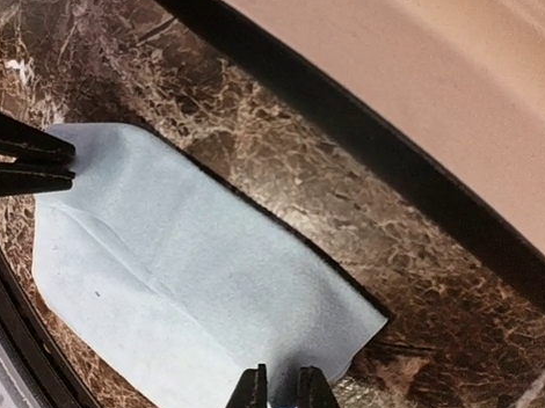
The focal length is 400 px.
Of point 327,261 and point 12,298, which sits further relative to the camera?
point 12,298

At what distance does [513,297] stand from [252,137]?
0.084 meters

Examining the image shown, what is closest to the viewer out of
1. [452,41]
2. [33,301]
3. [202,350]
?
[452,41]

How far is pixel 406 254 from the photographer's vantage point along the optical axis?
0.099m

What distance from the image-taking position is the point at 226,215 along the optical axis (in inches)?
4.58

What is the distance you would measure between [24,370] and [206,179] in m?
0.173

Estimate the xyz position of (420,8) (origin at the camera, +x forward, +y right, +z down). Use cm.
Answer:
(8.4, 3.6, -4.7)

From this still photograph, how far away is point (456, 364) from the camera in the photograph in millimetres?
96

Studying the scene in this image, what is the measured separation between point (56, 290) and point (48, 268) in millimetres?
10

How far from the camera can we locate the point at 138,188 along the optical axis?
0.128m

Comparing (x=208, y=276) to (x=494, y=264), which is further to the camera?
(x=208, y=276)

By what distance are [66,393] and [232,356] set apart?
4.48 inches

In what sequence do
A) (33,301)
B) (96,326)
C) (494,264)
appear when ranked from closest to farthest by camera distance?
(494,264) < (96,326) < (33,301)

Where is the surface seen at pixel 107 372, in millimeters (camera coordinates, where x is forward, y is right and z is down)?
(152, -72, 74)

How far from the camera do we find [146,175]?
0.126 metres

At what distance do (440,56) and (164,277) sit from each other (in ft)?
0.348

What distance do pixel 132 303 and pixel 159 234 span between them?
1.27 inches

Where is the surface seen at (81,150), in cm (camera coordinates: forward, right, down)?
(12.8, -6.7, -1.8)

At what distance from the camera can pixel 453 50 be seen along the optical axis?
0.082 m

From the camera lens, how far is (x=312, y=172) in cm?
10.6

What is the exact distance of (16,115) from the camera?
15.9 cm

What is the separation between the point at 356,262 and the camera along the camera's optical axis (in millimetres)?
105

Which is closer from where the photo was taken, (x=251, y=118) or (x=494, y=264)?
(x=494, y=264)
